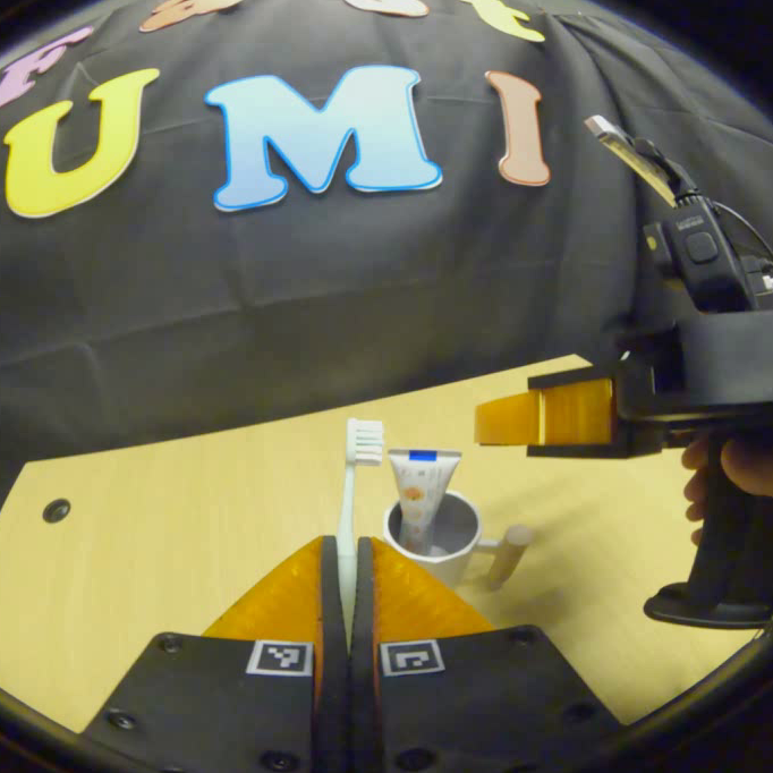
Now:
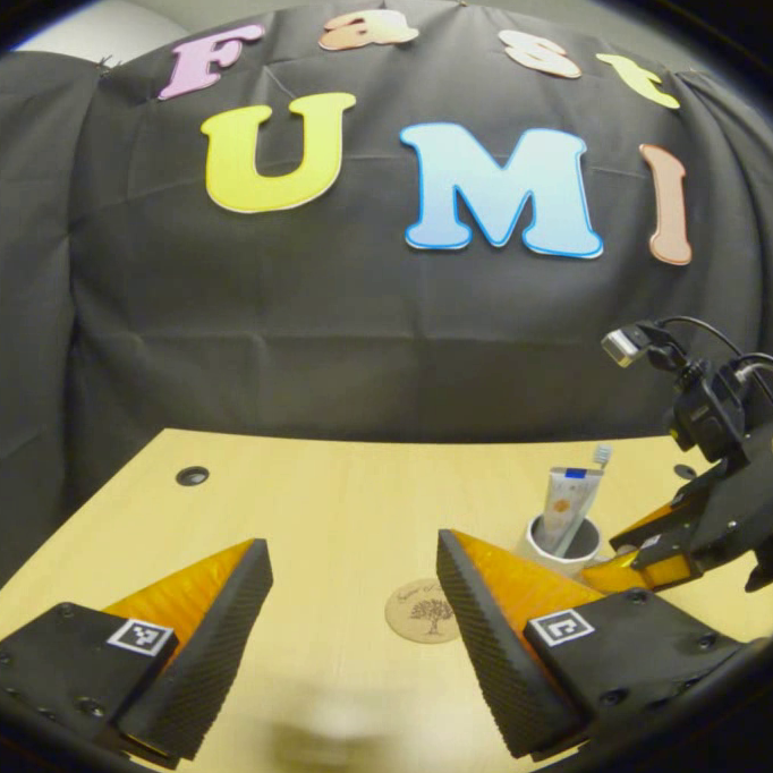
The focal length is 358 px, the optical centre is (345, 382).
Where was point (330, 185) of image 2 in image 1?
[127, 165]
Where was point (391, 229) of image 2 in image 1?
[200, 198]
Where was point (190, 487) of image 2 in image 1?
[59, 523]
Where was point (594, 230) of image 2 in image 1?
[430, 159]
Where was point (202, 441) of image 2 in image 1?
[60, 469]
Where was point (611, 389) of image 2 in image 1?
[480, 318]
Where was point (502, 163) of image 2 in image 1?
[319, 106]
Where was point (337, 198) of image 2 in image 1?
[138, 178]
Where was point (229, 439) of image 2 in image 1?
[84, 460]
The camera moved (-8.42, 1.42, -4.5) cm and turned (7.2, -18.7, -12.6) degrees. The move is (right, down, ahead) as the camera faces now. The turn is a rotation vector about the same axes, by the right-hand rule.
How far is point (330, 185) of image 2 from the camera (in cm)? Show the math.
In image 1: (127, 165)
Lens distortion: too large to triangulate
Estimated depth ≈ 54.9 cm
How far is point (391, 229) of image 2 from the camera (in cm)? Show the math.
In image 1: (200, 198)
Lens distortion: too large to triangulate
Estimated depth ≈ 57.9 cm
